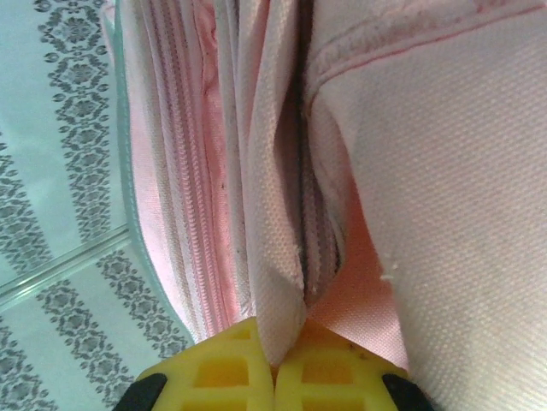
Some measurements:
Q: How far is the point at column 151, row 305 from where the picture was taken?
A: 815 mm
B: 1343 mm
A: A
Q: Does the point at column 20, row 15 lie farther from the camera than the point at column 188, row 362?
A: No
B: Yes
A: B
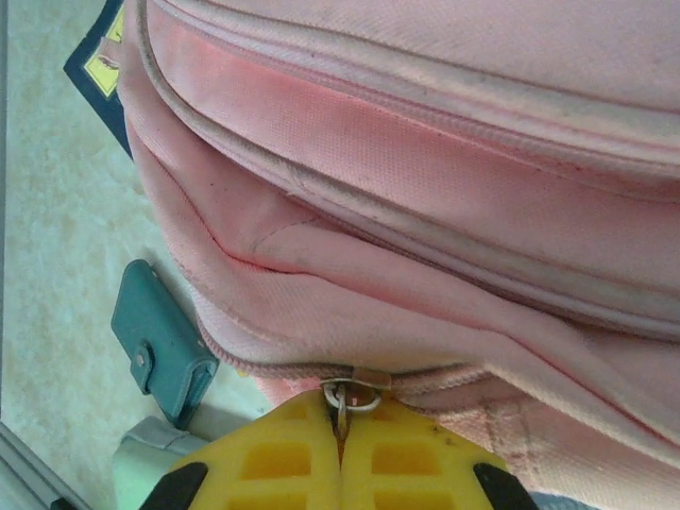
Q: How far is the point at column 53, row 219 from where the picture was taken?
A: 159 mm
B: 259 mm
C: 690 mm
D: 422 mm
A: D
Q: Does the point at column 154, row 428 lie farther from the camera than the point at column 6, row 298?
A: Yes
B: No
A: B
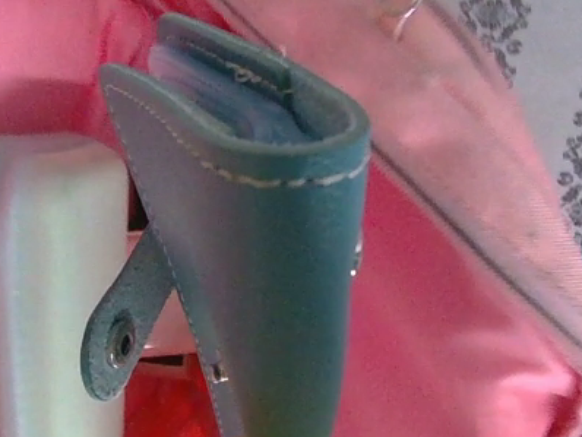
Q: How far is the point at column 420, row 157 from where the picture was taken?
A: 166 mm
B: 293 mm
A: A
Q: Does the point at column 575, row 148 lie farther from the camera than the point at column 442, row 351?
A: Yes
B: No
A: A
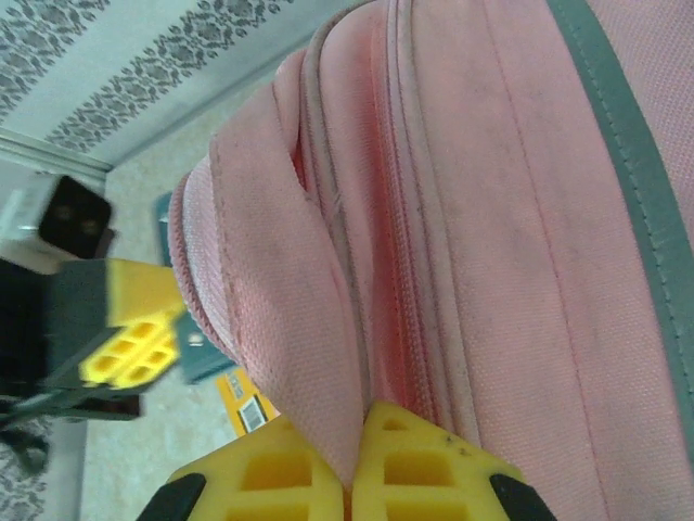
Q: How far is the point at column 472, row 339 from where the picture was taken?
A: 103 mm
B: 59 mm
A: A
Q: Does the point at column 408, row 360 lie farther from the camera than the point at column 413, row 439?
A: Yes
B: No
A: A
